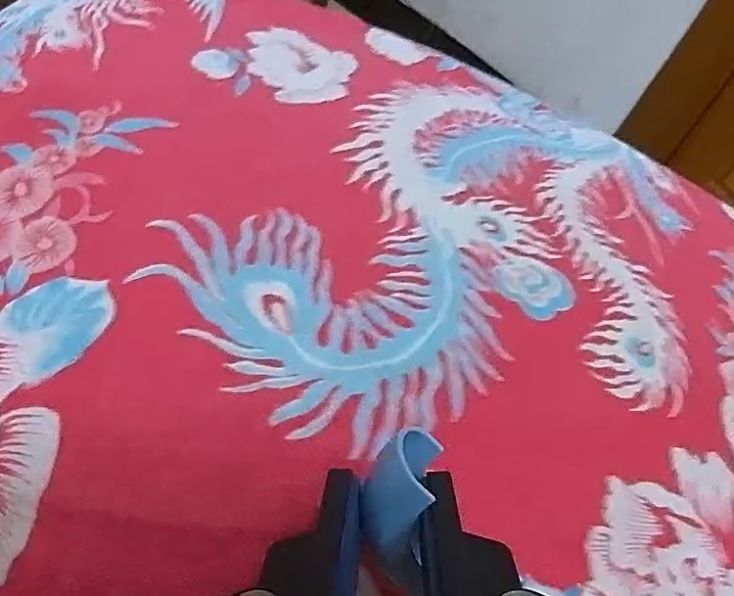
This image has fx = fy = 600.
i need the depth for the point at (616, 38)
approx. 1.22 m
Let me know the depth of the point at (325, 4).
approx. 1.66 m
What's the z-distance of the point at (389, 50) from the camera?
approx. 0.33 m
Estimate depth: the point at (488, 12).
approx. 1.43 m
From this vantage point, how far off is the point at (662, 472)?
approx. 0.19 m
